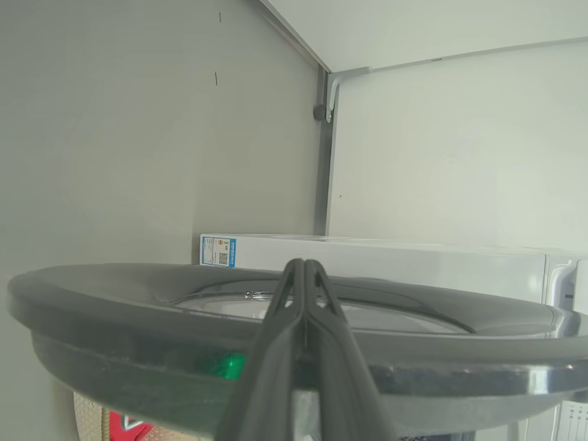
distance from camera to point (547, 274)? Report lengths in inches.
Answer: 16 in from the camera.
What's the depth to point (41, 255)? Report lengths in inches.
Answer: Looks like 16 in.
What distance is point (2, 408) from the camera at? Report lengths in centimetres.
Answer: It's about 38 cm away.
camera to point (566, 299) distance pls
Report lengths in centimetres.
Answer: That's 40 cm.
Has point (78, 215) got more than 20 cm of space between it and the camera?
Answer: Yes.
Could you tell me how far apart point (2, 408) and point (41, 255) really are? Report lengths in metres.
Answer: I'd say 0.21 m.
